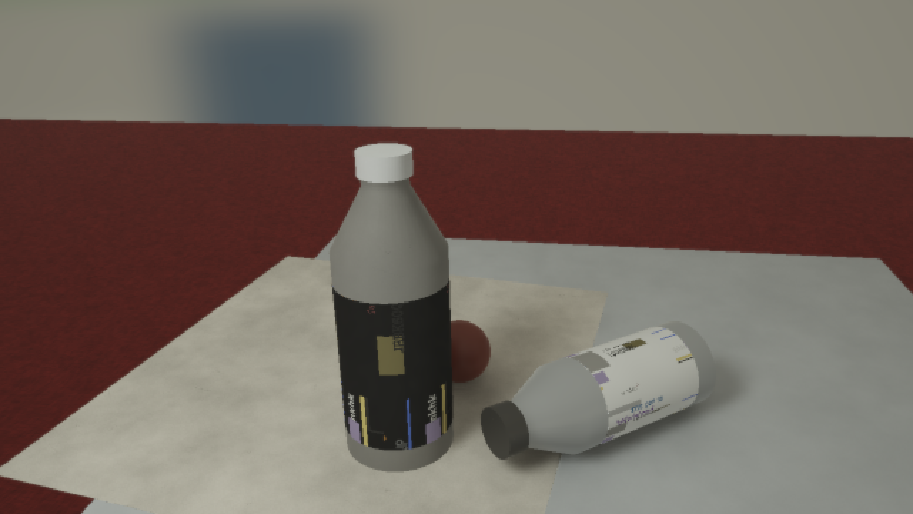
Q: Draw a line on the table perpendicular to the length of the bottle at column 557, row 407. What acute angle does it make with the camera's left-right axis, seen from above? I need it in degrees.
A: 60°
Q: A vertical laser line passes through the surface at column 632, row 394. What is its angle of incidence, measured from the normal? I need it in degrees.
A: 65°
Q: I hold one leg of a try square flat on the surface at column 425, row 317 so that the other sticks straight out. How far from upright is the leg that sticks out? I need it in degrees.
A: 90°
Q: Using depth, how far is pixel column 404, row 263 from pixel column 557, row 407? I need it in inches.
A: 5 inches
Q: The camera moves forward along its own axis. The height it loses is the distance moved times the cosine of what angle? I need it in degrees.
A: 67°
